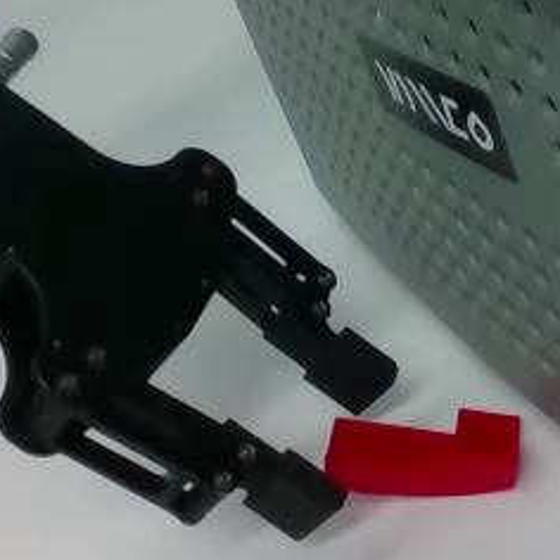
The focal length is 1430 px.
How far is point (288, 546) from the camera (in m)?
0.356
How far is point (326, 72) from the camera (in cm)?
36.4
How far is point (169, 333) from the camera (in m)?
0.320
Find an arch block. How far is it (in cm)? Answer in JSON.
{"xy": [423, 454], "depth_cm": 35.2}
